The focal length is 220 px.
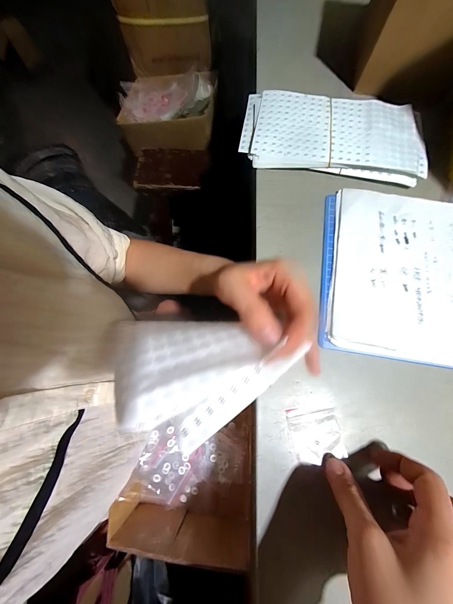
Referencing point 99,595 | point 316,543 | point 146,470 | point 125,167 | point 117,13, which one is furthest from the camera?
point 125,167

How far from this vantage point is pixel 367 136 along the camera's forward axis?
0.990ft

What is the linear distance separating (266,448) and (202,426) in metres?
0.095

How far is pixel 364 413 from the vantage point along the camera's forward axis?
9.09 inches

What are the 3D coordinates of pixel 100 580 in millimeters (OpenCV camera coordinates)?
(-242, 536, 420)

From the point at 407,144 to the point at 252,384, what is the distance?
1.274ft

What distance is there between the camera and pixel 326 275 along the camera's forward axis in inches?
10.63

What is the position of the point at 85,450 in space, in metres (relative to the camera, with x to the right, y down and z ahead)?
(-0.144, 0.152, 0.223)

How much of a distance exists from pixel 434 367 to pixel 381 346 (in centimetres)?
6.2

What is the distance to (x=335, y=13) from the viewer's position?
1.431 feet

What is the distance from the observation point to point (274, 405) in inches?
9.01

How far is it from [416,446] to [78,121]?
2338mm

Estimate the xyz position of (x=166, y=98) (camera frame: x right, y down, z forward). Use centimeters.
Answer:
(-20.7, -70.1, 75.4)

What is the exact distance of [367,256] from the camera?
27.1cm

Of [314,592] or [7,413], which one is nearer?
[7,413]

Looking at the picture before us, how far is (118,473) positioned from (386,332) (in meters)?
0.328

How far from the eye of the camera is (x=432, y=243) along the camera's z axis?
0.275 m

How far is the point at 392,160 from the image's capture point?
0.970ft

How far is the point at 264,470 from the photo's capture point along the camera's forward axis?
0.705ft

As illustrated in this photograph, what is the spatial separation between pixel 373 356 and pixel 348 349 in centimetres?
2.9

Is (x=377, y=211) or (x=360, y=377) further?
(x=377, y=211)

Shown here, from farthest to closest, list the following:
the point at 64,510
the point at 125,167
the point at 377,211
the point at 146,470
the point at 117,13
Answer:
the point at 125,167, the point at 117,13, the point at 146,470, the point at 377,211, the point at 64,510

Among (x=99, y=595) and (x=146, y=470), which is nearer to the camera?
(x=146, y=470)
